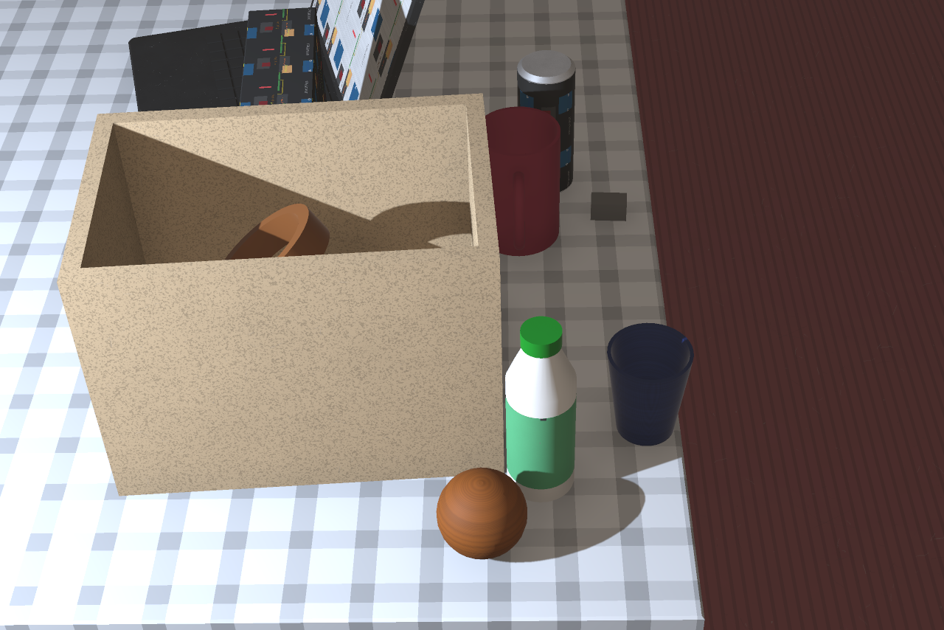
[request] Let me know whether the mug at pixel (x=524, y=178) is farther from the camera than 2400 mm. Answer yes or no.
[reply] No.
[request] Depth of the bottle at pixel (x=540, y=413) from the viewer, in millimetres? Roughly is fine.
[reply] Maybe 1052 mm.
[request] What's the camera depth reading for the surface at (x=771, y=156), in millimetres? Roughly is fine.
[reply] Its depth is about 2469 mm.
[request] Compute the depth of the ball at pixel (x=481, y=513) in camera coordinates. Use millimetres. Roughly is fine.
[reply] The ball at pixel (x=481, y=513) sits about 1035 mm away.
[request] Can you tell how far the surface at (x=245, y=383) is from the camera, in millimetres? Roughly is fine.
[reply] 1060 mm.
[request] what is distance of the block at pixel (x=608, y=206) to the camera
Use millimetres. Roughly is fine.
[reply] That's 1358 mm.
[request] Give me the range from the camera to the surface at (x=23, y=147). Use millimetres. Roughly is fine.
[reply] It's 1484 mm away.
[request] Estimate how far the mug at pixel (x=524, y=178) lies from the block at pixel (x=608, y=206) in the physical scene. Use millimetres. Roughly is fine.
[reply] Approximately 117 mm.
